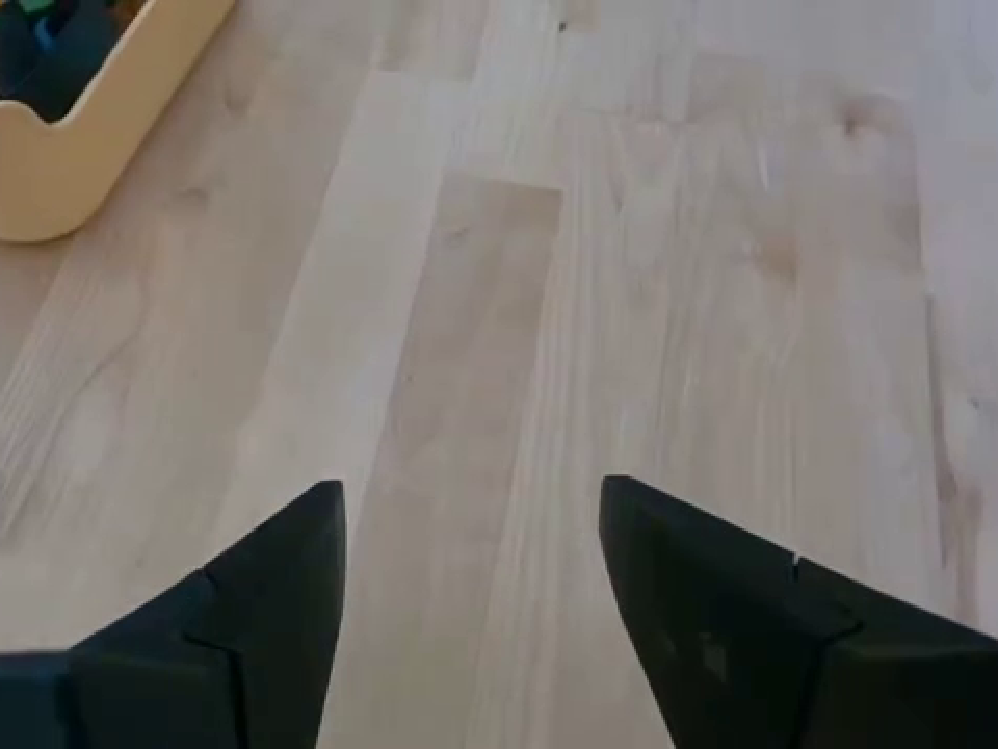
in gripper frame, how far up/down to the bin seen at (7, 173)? 44 mm up
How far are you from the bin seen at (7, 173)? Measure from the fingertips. about 199 mm
